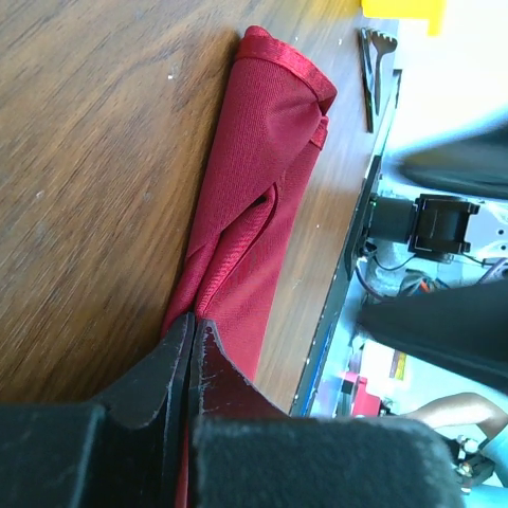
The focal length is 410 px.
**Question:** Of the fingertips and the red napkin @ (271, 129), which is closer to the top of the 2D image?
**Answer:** the red napkin @ (271, 129)

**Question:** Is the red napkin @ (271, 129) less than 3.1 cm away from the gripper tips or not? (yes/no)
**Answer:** no

